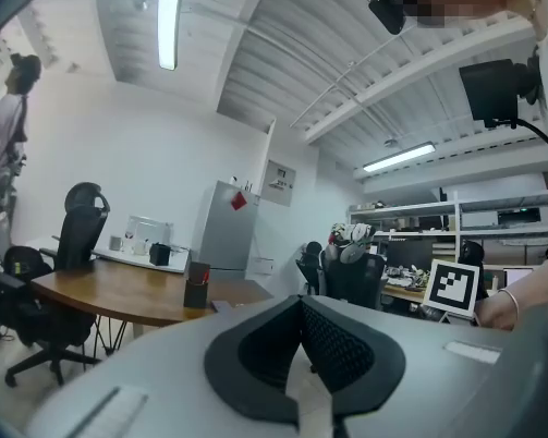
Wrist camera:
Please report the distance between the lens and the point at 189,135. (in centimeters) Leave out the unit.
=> 204.5
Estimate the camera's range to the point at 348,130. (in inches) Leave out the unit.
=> 92.7
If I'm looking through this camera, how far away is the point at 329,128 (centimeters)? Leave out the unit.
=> 219.8
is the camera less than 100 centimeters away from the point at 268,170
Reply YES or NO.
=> NO.
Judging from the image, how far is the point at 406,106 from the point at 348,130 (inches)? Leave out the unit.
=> 39.5
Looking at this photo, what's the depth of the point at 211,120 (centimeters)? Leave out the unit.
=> 219.1
